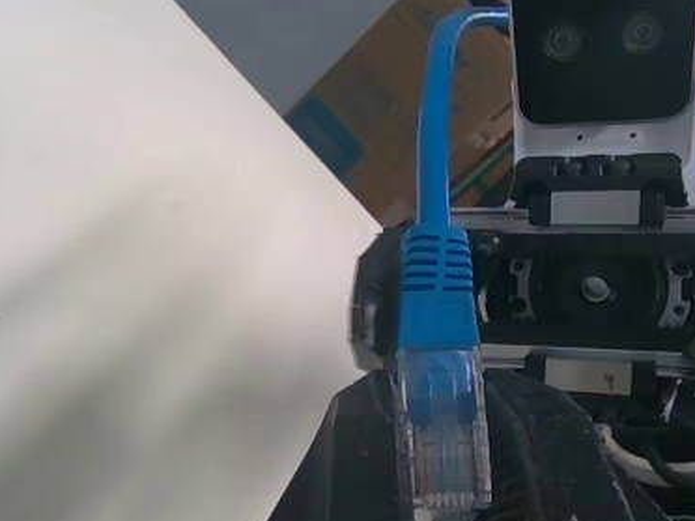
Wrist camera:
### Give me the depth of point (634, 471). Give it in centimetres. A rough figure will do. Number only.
28

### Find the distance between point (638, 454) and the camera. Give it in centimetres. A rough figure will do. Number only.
27

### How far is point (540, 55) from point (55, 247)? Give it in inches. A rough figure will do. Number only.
8

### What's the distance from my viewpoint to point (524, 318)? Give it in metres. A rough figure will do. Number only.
0.16

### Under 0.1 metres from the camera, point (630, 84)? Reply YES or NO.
NO

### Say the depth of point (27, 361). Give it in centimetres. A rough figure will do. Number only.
24

